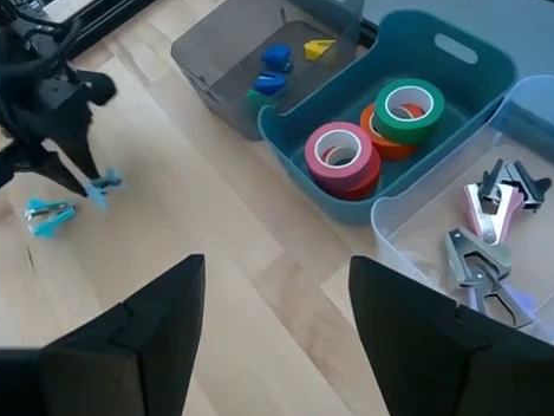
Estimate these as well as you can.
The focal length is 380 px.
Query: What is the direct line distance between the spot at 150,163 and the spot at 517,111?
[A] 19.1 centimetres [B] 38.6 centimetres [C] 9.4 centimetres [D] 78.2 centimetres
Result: B
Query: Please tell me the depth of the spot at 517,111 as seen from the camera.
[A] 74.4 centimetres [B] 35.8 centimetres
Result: B
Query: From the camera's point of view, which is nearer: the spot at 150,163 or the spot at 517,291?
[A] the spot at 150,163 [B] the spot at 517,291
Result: B
